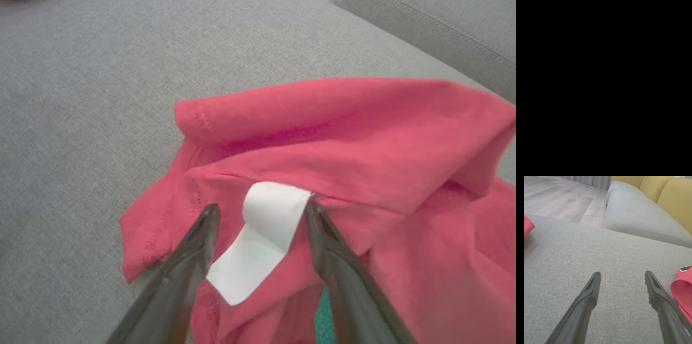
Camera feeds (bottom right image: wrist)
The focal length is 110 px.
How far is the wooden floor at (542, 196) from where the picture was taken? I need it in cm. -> 166.2 cm
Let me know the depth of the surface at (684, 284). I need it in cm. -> 18.5 cm
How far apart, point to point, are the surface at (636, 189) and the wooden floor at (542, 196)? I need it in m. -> 1.433 m
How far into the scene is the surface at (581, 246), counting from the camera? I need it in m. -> 0.281 m
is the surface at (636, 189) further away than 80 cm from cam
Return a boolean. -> true
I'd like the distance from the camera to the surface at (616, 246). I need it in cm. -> 30.9 cm
